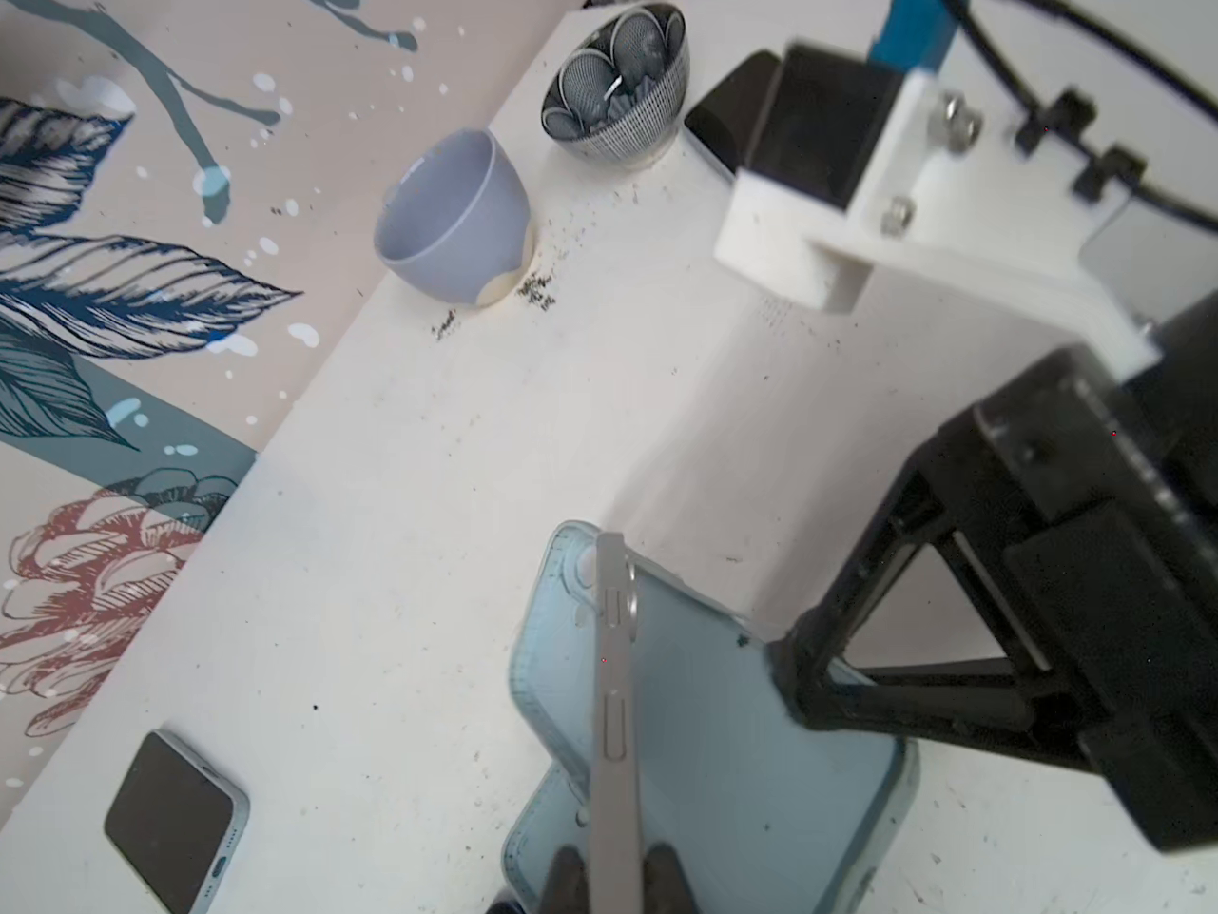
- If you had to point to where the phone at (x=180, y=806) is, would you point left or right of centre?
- Left.
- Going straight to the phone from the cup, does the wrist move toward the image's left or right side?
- Left.
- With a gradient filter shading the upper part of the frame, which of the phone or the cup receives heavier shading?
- The cup.
